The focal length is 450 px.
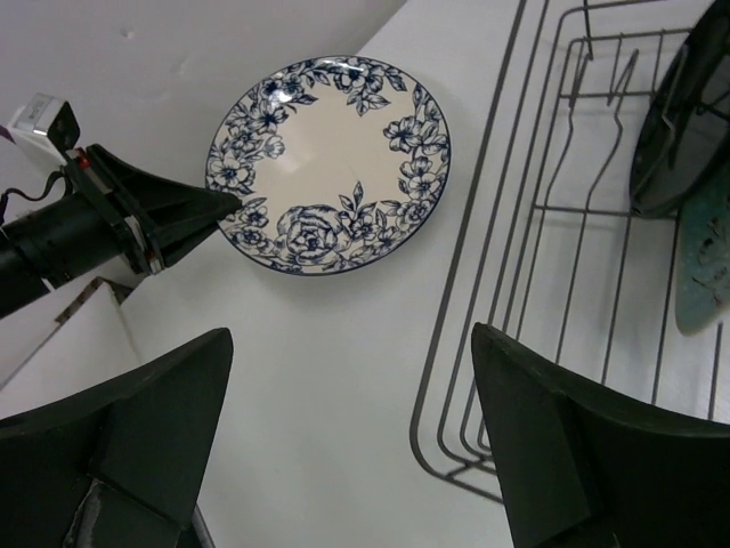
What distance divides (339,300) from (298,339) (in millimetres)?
56

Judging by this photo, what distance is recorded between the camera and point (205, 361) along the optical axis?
0.12 meters

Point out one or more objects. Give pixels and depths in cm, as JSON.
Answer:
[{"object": "floral plate", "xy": [331, 166], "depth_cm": 39.4}]

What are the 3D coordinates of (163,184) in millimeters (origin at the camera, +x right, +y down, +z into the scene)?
(-168, -77, 370)

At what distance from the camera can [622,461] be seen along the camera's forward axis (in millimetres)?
62

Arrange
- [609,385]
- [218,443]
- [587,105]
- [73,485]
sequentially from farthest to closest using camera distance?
[218,443] > [587,105] > [609,385] > [73,485]

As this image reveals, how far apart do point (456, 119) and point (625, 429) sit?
431 mm

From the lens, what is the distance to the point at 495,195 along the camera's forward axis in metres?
0.40

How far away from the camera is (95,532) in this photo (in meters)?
0.08

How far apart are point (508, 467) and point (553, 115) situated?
375 mm

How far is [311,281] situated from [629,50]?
35.9 cm

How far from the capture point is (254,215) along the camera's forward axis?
0.40 m

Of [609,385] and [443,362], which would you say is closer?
[609,385]

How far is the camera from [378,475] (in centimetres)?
36.3

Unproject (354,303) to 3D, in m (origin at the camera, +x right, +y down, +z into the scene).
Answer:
(-0.012, 0.024, 0.428)

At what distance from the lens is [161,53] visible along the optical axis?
0.47 meters

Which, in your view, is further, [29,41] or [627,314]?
[29,41]

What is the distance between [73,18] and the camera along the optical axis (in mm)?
414
